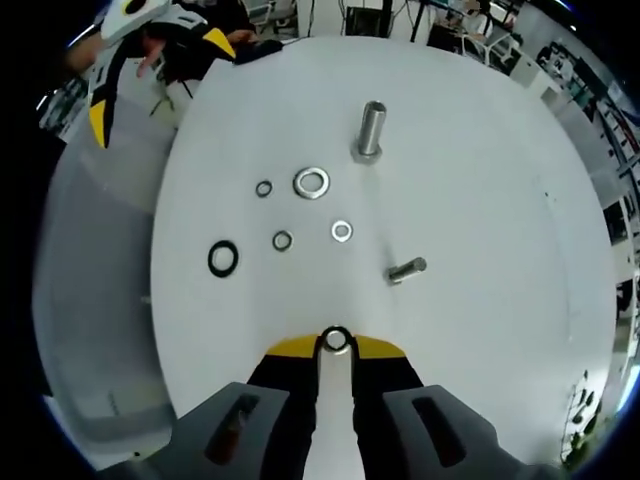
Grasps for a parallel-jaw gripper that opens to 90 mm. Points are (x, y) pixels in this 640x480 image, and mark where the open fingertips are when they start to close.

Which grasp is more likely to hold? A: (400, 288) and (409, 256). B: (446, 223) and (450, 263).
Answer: A

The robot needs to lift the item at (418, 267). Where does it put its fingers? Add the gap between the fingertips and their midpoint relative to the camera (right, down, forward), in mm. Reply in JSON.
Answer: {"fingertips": [[400, 286], [406, 257]], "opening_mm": 22, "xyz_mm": [56, 20, 148]}

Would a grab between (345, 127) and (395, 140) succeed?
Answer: Yes

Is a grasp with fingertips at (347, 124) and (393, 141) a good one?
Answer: Yes

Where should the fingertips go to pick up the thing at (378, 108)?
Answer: [[349, 127], [391, 138]]

